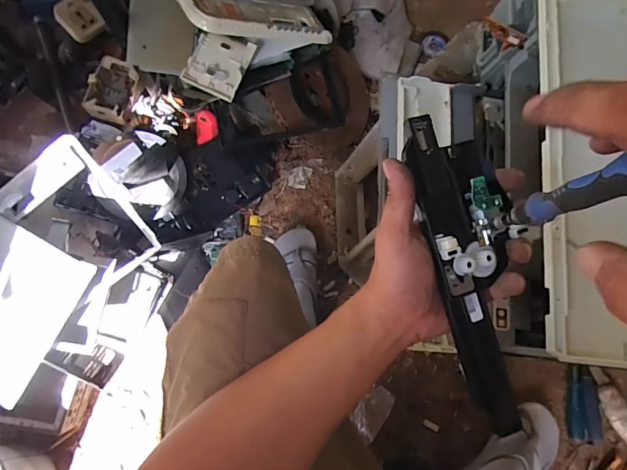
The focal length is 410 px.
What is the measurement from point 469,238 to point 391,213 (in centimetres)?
6.0

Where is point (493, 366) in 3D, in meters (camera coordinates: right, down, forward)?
(0.129, 0.094, 0.290)

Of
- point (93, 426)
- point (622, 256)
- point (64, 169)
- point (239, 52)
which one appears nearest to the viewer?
point (622, 256)

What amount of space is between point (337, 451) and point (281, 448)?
0.349 feet

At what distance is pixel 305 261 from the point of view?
2.668 feet

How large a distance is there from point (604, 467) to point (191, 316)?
836mm

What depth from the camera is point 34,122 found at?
86.4 cm

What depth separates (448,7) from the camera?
1.056 metres

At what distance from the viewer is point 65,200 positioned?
70.9 centimetres

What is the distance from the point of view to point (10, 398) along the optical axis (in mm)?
556

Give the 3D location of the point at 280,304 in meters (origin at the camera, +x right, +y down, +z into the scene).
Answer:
(-0.028, 0.060, 0.348)

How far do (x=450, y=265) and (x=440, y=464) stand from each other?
0.633m

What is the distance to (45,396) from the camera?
78.8 cm

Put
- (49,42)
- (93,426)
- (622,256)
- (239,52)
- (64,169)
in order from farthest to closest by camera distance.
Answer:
1. (49,42)
2. (93,426)
3. (239,52)
4. (64,169)
5. (622,256)

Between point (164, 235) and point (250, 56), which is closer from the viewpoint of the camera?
point (250, 56)

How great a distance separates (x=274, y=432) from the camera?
0.271 m

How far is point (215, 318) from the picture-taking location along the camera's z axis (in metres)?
0.335

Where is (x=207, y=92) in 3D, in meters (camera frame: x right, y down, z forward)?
(-0.179, -0.240, 0.684)

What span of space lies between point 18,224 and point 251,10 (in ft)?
1.680

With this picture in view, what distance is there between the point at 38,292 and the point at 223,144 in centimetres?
38.4

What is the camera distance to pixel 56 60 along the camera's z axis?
0.914 m

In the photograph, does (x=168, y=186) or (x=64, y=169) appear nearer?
(x=64, y=169)

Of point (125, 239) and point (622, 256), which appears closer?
point (622, 256)
